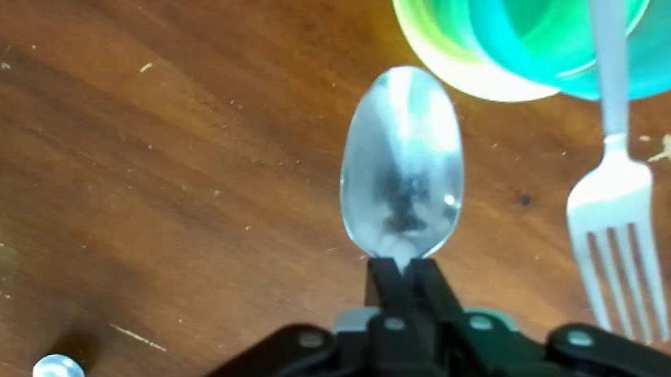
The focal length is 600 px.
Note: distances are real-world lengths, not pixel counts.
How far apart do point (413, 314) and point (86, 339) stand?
287mm

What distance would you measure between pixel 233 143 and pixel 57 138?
0.10 metres

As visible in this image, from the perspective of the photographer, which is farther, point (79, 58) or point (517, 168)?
point (517, 168)

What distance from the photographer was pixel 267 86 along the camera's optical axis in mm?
330

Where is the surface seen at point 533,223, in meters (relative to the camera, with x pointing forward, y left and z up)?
(0.358, -0.115, -0.021)

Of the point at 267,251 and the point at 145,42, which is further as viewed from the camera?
the point at 267,251

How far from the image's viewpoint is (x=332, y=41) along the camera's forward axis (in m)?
0.33

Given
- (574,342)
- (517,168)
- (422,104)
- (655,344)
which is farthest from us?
(655,344)

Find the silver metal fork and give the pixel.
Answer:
(611, 192)

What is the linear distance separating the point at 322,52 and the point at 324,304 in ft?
0.48

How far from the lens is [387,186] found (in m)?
0.17

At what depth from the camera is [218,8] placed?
320 millimetres

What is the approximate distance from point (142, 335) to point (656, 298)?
1.036ft

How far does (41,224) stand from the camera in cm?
33.9

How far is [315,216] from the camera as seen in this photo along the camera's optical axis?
1.140 ft

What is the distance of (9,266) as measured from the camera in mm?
343

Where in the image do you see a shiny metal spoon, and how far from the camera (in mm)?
(403, 164), 167 mm

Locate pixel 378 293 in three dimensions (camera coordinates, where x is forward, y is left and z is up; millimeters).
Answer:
(149, -11, -26)

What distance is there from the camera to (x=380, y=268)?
0.529ft
